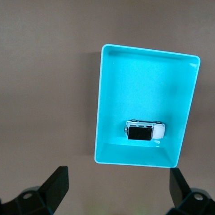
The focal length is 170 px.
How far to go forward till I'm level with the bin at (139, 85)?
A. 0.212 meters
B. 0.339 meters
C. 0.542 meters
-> B
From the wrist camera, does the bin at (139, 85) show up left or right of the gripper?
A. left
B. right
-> B
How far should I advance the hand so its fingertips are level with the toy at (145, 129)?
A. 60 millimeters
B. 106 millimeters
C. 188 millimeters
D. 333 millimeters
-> D
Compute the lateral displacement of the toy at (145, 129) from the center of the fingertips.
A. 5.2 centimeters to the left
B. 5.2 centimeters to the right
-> B
